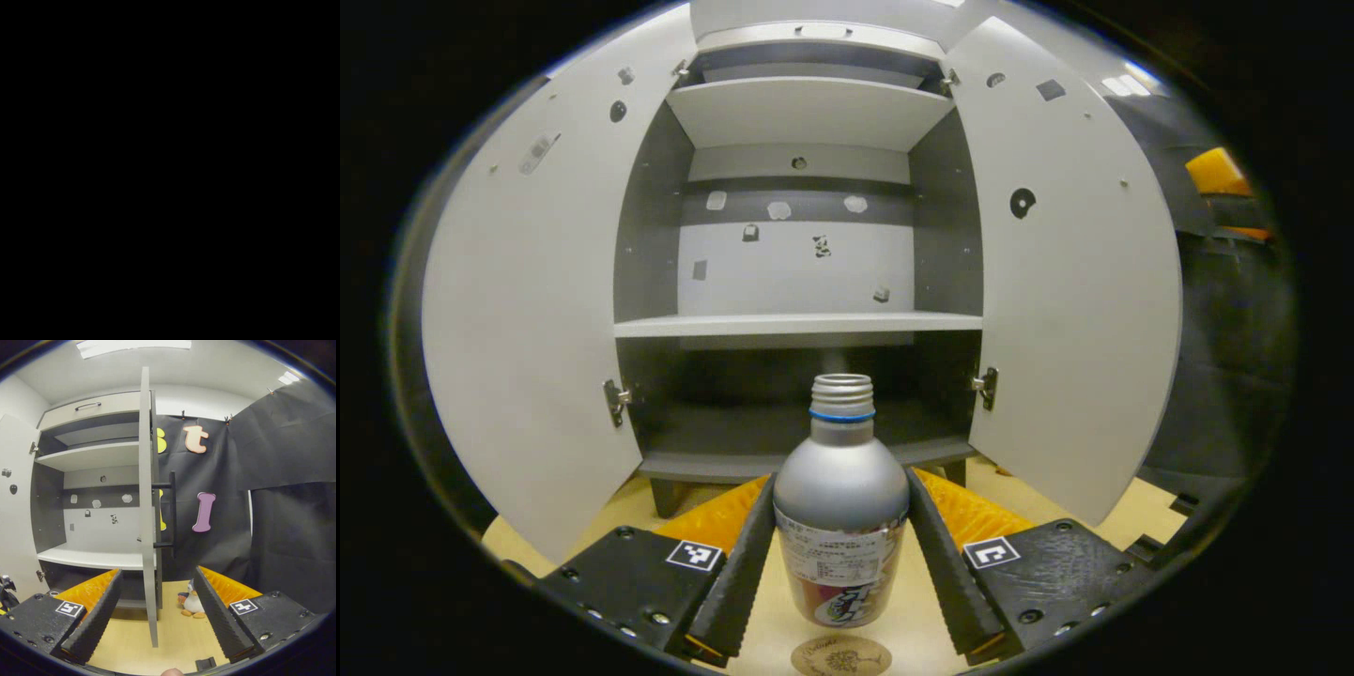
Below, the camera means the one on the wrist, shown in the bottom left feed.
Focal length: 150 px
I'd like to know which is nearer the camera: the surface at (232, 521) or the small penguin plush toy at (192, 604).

small penguin plush toy at (192, 604)

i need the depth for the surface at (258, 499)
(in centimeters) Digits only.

80.3

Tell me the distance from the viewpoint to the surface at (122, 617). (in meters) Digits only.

0.519

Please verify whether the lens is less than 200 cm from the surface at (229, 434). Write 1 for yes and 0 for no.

1

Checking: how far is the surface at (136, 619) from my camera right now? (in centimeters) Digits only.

51.8

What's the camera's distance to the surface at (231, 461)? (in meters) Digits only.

1.001

